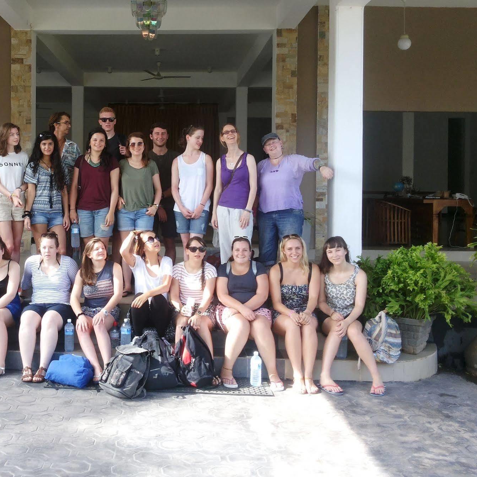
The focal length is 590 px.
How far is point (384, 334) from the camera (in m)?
4.195
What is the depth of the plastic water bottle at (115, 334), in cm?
447.7
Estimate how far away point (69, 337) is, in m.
4.367
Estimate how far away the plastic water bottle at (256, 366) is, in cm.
410.9
